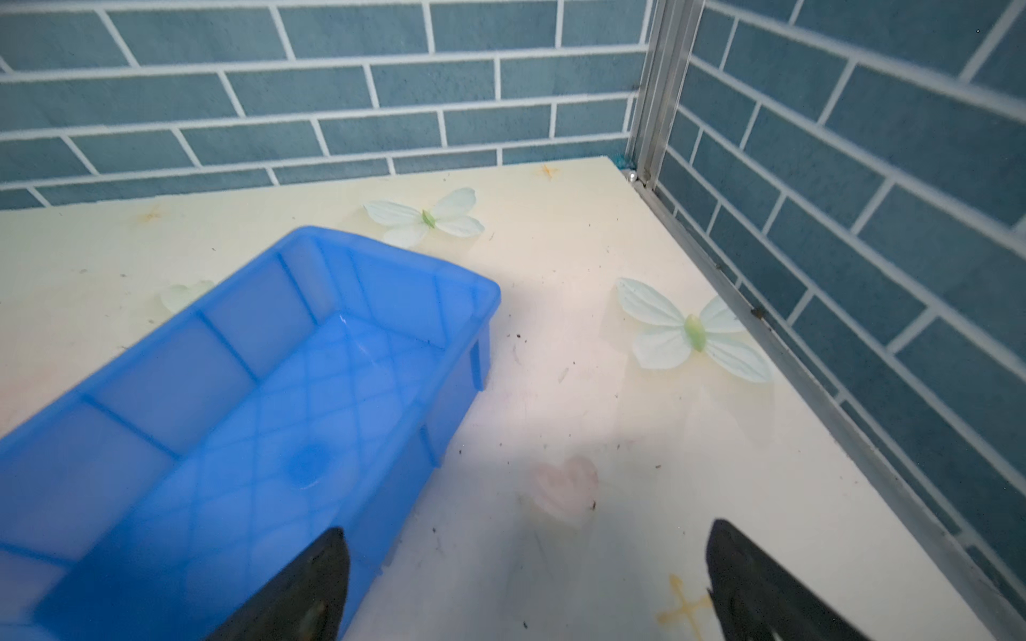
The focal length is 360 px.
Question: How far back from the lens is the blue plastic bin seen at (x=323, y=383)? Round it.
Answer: 21 cm

